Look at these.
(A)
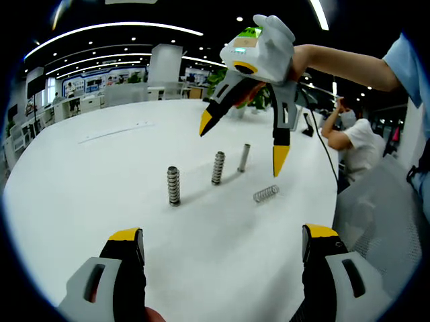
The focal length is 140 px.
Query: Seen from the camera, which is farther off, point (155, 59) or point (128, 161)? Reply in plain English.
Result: Point (155, 59).
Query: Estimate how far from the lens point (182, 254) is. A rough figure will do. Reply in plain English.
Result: The camera is 13 centimetres from point (182, 254).
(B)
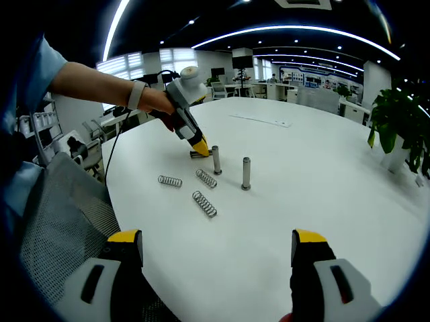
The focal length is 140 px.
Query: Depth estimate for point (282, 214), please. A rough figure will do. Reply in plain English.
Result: 19 centimetres.
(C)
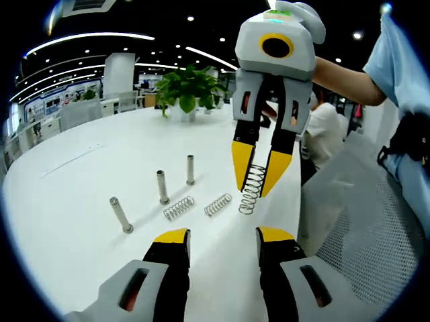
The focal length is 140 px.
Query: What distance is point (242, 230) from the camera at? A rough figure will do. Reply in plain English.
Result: Roughly 20 centimetres from the viewpoint.
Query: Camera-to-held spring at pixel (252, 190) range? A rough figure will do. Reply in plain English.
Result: 15 centimetres or so.
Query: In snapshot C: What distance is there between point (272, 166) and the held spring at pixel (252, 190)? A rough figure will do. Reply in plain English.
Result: I get 3 centimetres.
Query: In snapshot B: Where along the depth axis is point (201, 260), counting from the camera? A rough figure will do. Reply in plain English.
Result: 15 centimetres from the camera.
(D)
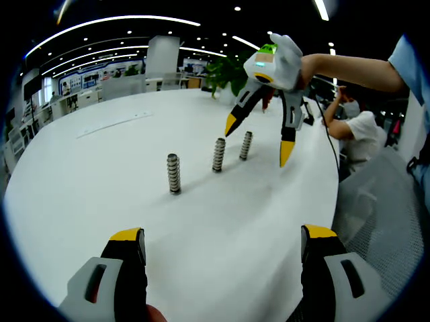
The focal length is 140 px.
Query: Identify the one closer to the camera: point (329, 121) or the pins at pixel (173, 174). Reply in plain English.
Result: The pins at pixel (173, 174) are nearer.
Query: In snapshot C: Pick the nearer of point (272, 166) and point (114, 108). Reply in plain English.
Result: Going with point (272, 166).
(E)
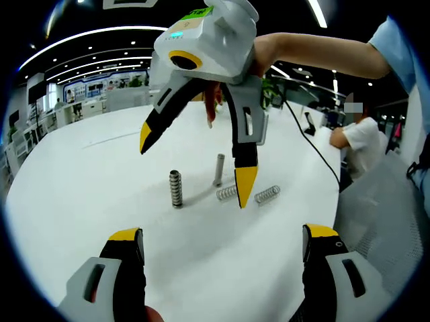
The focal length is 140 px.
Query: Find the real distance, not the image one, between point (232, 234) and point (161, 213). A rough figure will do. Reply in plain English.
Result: Close to 10 centimetres.
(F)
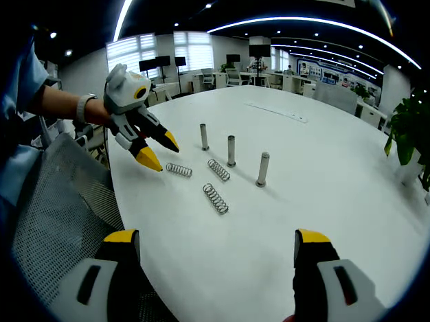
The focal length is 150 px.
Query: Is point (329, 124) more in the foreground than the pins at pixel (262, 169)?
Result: nope
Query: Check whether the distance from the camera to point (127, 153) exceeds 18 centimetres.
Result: yep
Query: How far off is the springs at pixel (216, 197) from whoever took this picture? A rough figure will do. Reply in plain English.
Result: About 21 centimetres.
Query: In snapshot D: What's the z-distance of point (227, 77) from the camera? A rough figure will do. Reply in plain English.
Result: Roughly 59 centimetres.
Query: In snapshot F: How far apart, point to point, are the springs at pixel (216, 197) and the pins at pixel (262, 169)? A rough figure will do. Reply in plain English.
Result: roughly 8 centimetres
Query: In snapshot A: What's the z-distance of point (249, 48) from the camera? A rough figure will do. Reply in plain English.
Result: Looks like 10 centimetres.
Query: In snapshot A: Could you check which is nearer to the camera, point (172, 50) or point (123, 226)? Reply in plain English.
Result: The nearer one is point (123, 226).
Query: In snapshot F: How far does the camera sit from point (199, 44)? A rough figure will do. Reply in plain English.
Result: The camera is 394 centimetres from point (199, 44).
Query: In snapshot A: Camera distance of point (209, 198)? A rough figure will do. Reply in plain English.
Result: It's roughly 21 centimetres from the lens.
